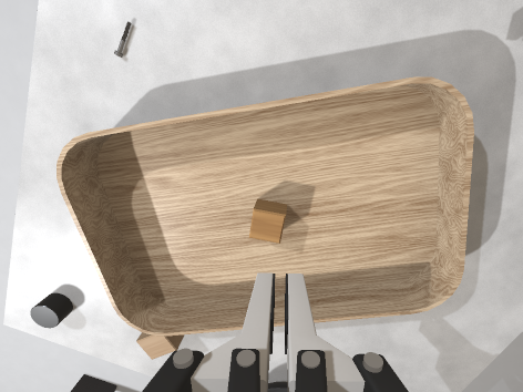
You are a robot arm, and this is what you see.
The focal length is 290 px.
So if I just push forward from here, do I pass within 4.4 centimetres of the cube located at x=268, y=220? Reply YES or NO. YES
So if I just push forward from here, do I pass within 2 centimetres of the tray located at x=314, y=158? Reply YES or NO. NO
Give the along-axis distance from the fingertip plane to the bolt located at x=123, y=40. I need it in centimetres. 15.6
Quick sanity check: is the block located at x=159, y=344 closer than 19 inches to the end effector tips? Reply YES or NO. YES
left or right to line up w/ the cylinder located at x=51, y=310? left
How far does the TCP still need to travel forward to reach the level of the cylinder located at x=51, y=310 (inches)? 5.6
